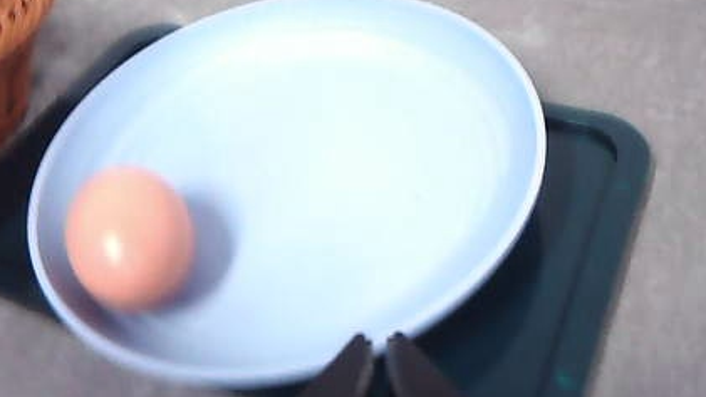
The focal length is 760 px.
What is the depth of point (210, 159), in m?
0.325
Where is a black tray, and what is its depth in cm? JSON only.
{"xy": [517, 347], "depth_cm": 25.4}
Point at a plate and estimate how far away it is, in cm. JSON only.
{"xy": [349, 138], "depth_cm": 32.4}
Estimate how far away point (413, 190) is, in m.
0.300
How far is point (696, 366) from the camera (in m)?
0.247
